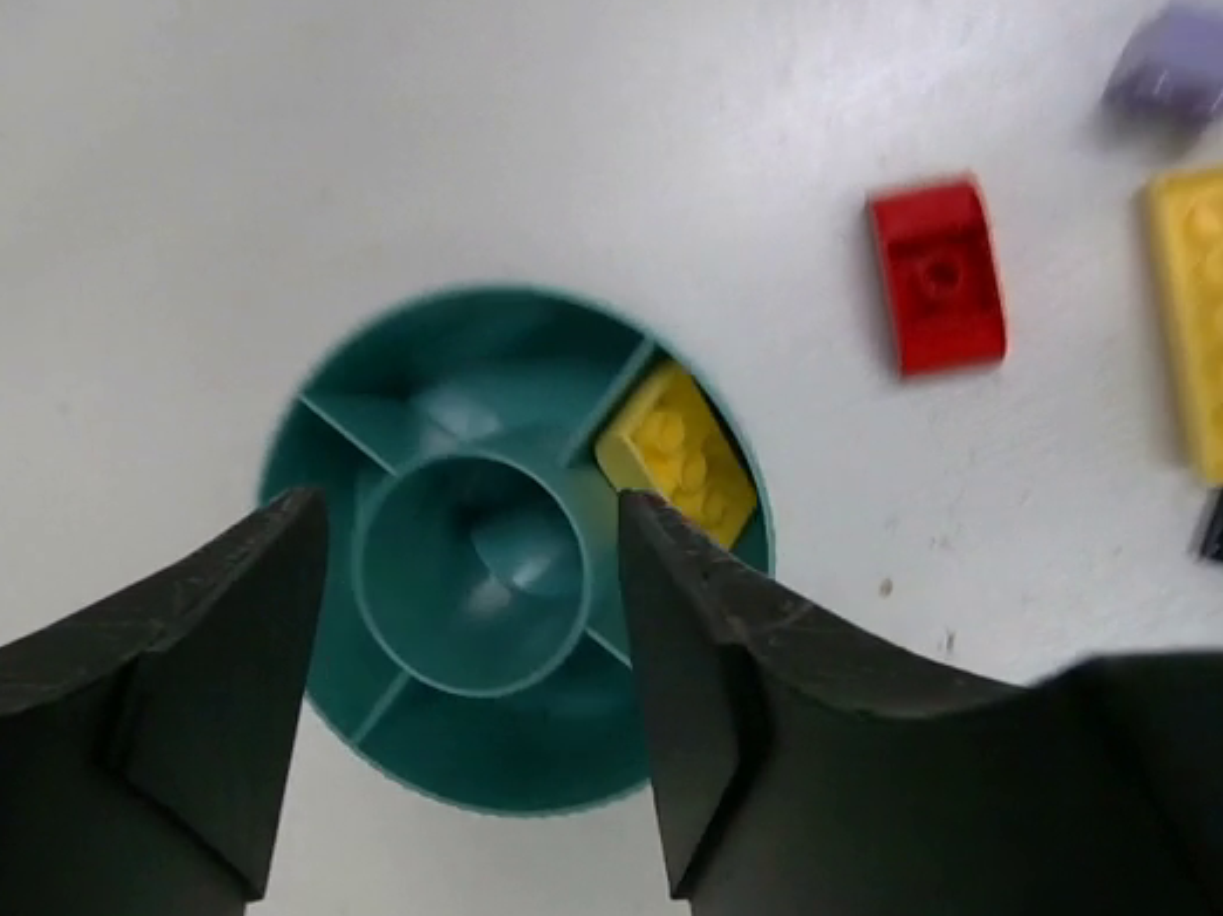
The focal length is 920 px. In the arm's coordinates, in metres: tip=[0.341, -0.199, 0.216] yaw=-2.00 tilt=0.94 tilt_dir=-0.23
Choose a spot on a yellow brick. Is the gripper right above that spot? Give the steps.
Yellow brick: pixel (1193, 207)
Where the gripper would land: (564, 477)
Gap right in the picture ≈ 0.178 m
Gap up in the picture ≈ 0.078 m
Picture right, in the arm's axes = (cos(yaw), sin(yaw)) = (cos(-2.00), sin(-2.00)) = (-0.416, -0.909)
Picture up, in the arm's axes = (-sin(yaw), cos(yaw)) = (0.909, -0.416)
Move = gap right · picture right + gap up · picture up = 0.178 · (-0.416, -0.909) + 0.078 · (0.909, -0.416) = (-0.003, -0.194) m
Target = tip + move = (0.341, -0.199) + (-0.003, -0.194) = (0.338, -0.393) m
Length of the move = √((-0.003)² + (-0.194)²) = 0.194 m
Lined up (within 0.02 m)? 0.194 ≥ 0.02, so no
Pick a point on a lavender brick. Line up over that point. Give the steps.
Lavender brick: pixel (1179, 66)
Where the gripper would land: (564, 477)
Gap right in the picture ≈ 0.165 m
Gap up in the picture ≈ 0.113 m
Picture right, in the arm's axes = (cos(yaw), sin(yaw)) = (cos(-2.00), sin(-2.00)) = (-0.416, -0.909)
Picture up, in the arm's axes = (-sin(yaw), cos(yaw)) = (0.909, -0.416)
Move = gap right · picture right + gap up · picture up = 0.165 · (-0.416, -0.909) + 0.113 · (0.909, -0.416) = (0.034, -0.197) m
Target = tip + move = (0.341, -0.199) + (0.034, -0.197) = (0.375, -0.396) m
Length of the move = √(0.034² + (-0.197)²) = 0.200 m
Lined up before moving (within 0.02 m)? 0.200 ≥ 0.02, so no
